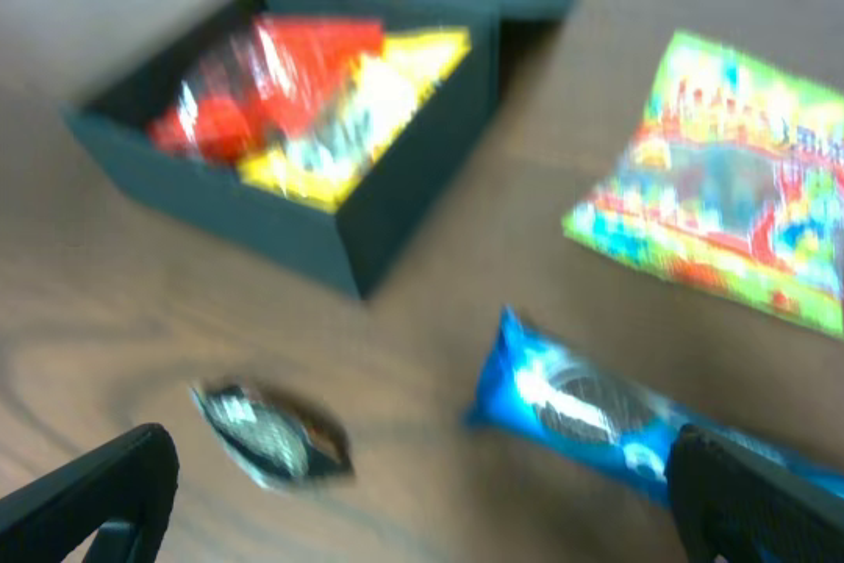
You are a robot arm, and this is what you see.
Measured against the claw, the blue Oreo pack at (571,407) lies right.
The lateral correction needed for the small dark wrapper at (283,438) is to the left.
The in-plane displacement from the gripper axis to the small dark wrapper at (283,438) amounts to 2.4 inches to the left and 3.3 inches down.
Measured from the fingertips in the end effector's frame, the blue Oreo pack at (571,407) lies 2.4 inches to the right, 2.3 inches down and 3.6 inches forward.
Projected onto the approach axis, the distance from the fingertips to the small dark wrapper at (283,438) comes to 4.0 inches.
